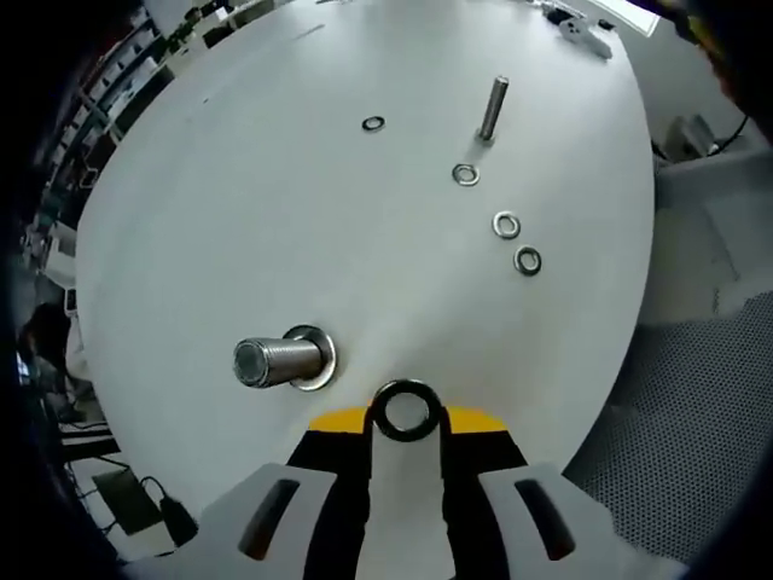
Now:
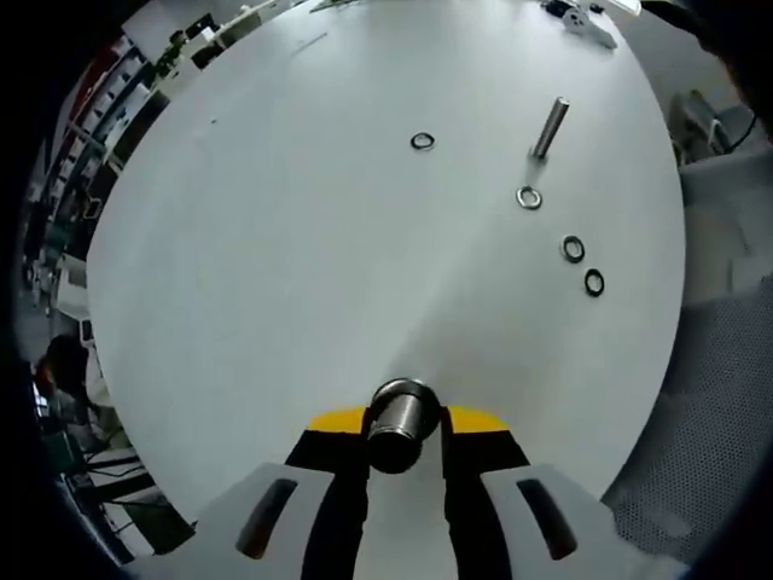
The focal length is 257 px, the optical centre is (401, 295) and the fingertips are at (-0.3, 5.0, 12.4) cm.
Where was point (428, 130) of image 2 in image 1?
[381, 114]
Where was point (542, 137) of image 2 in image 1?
[487, 118]
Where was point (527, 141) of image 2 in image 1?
[477, 126]
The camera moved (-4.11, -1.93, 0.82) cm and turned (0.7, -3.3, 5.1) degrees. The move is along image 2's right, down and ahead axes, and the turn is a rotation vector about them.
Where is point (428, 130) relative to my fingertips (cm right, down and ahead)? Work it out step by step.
Same point in image 1: (381, 114)
Lens distortion: too large to triangulate
Estimated depth ≈ 17.4 cm
Right of the camera ≈ 2.1 cm
Down from the camera ≈ -13.2 cm
Offset = (right, down, depth) − fingertips = (2.1, -13.2, 17.4) − (-0.3, 5.0, 12.4) = (2.4, -18.2, 5.0) cm
Would the fingertips close on that exact spot? no
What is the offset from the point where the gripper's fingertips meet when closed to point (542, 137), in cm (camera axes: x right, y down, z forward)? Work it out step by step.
Same point in image 1: (487, 118)
Lens distortion: too large to triangulate
Estimated depth ≈ 13.6 cm
Right of the camera ≈ 10.0 cm
Down from the camera ≈ -11.2 cm
Offset = (right, down, depth) − fingertips = (10.0, -11.2, 13.6) − (-0.3, 5.0, 12.4) = (10.3, -16.2, 1.2) cm
Would the fingertips close on that exact spot? no
